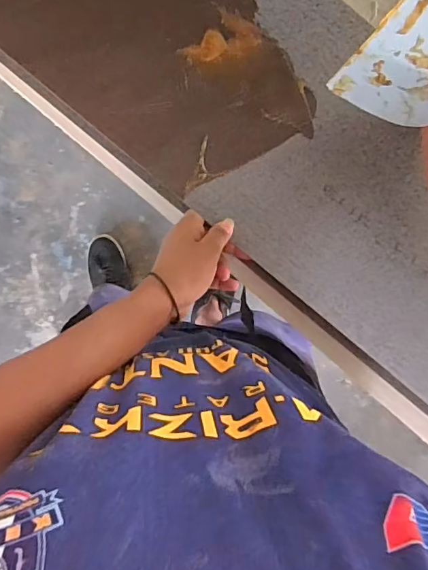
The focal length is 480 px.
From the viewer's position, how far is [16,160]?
1.34 metres

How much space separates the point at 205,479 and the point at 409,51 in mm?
392

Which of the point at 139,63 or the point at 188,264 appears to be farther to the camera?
the point at 139,63

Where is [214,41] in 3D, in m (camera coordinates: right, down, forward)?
(0.000, -0.281, 0.510)

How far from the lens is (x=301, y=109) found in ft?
1.72

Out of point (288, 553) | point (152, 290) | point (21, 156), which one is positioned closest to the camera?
point (288, 553)

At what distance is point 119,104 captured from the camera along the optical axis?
506mm

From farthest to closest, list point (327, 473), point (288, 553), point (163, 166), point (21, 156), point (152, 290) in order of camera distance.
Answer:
point (21, 156)
point (163, 166)
point (152, 290)
point (327, 473)
point (288, 553)

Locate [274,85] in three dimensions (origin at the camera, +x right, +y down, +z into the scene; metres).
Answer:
(0.070, -0.233, 0.519)

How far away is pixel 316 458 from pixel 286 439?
2.4 centimetres

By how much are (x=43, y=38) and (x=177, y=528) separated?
0.50 metres

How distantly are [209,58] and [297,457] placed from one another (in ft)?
1.38

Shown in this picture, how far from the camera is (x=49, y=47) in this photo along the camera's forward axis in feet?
1.66

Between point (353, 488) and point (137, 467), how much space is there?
0.11 meters

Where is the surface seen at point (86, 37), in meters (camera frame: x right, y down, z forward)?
(-0.148, -0.286, 0.514)

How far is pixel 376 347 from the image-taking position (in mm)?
535

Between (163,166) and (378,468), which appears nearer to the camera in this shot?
(378,468)

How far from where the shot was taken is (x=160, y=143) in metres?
0.51

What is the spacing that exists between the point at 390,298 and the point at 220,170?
239 millimetres

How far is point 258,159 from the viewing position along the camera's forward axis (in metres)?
0.53

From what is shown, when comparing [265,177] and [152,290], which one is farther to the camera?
[265,177]

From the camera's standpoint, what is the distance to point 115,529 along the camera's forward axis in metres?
0.23

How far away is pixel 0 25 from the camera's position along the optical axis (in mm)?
497
